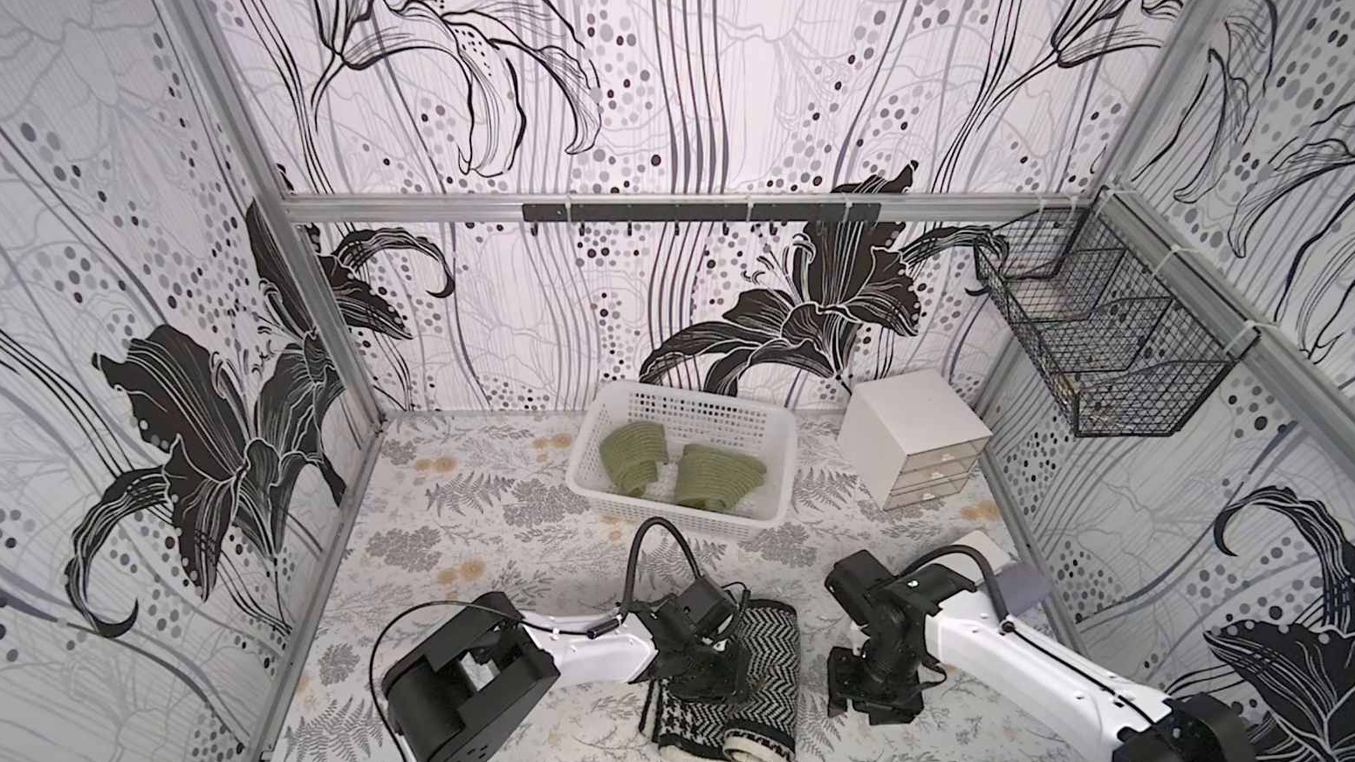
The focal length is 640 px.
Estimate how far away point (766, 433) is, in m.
1.125
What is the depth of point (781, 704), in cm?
80.8
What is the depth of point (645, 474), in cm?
106.2
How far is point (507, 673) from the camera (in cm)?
48.6
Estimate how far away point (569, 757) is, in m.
0.836
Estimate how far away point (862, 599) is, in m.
0.697
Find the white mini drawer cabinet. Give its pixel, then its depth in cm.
(911, 438), 99.9 cm
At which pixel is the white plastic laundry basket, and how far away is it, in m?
(731, 459), 1.053 m
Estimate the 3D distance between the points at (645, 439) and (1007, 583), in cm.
60.2
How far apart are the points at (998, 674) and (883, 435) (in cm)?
53.9
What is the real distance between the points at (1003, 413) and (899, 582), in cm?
75.8
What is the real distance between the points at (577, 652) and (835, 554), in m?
0.609
